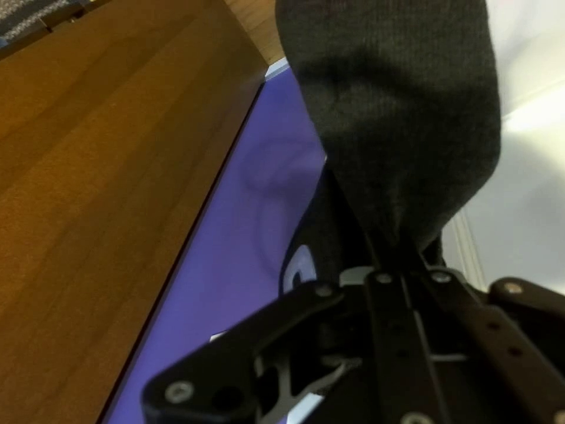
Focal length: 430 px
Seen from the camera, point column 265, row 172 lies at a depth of eighty-eight centimetres.
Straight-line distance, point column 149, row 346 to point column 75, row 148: thirty-two centimetres.
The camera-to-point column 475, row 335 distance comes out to nine centimetres.
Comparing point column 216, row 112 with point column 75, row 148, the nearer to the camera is point column 75, row 148.
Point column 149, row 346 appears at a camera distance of sixty-five centimetres.
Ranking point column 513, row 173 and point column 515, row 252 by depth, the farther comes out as point column 513, row 173.
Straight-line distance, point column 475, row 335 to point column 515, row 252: thirty-five centimetres.
